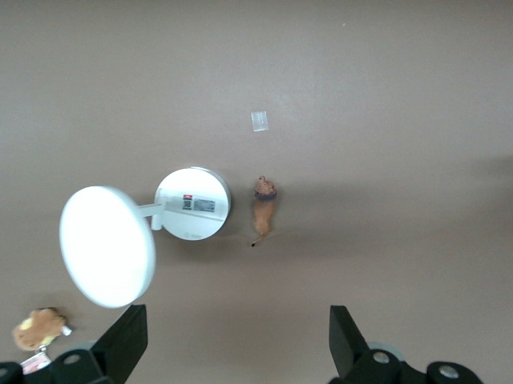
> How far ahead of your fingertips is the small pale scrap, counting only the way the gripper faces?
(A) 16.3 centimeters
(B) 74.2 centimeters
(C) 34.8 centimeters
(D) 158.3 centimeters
C
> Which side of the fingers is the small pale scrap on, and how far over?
Right by 0.9 centimeters.
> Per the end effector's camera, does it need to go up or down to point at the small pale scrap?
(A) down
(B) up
B
